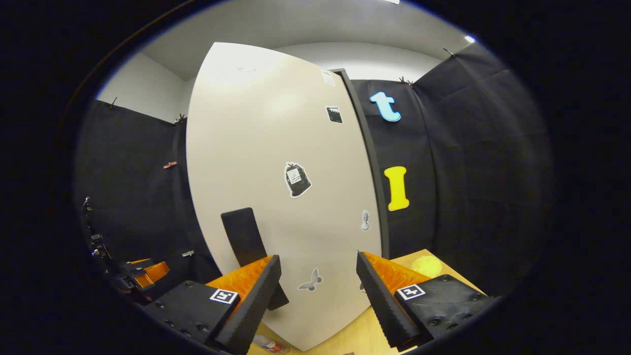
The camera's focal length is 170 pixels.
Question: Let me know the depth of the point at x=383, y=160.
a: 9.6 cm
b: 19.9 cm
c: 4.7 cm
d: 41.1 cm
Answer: d

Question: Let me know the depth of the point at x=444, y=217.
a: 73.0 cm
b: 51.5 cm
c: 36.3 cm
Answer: c

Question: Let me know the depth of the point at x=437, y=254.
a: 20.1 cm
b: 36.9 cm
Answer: b

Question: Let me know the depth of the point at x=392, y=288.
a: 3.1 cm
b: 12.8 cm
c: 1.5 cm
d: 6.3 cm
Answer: d

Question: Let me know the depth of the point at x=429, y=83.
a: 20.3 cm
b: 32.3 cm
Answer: b

